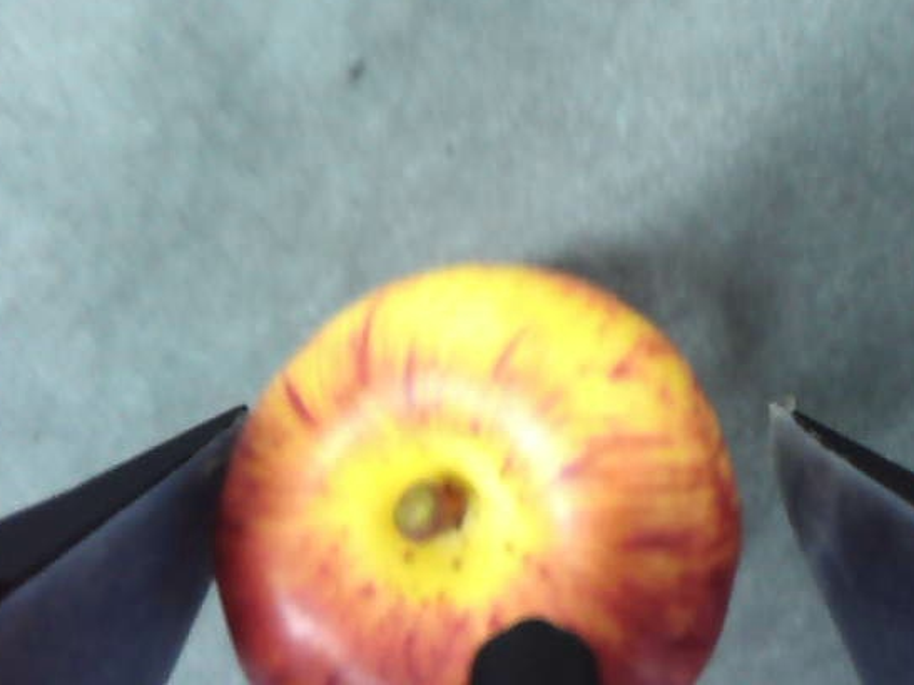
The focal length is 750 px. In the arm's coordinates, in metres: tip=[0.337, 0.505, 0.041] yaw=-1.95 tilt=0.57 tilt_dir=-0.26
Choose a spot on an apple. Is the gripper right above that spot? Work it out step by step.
Apple: at (478, 475)
Going straight down, the gripper lands at: (522, 427)
Offset right in the picture ~ -0.002 m
Offset up in the picture ~ -0.005 m
Picture right, in the arm's axes = (cos(yaw), sin(yaw)) = (cos(-1.95), sin(-1.95)) = (-0.370, -0.929)
Picture up, in the arm's axes = (-sin(yaw), cos(yaw)) = (0.929, -0.370)
Move = offset right * picture right + offset up * picture up = -0.002 * (-0.370, -0.929) + (-0.005) * (0.929, -0.370) = (-0.004, 0.004) m
Goal = tip + move = (0.337, 0.505) + (-0.004, 0.004) = (0.333, 0.509) m
Distance to move = sqrt((-0.004)**2 + 0.004**2) = 0.006 m
Lined up (within 0.02 m)? 0.006 < 0.02, so yes
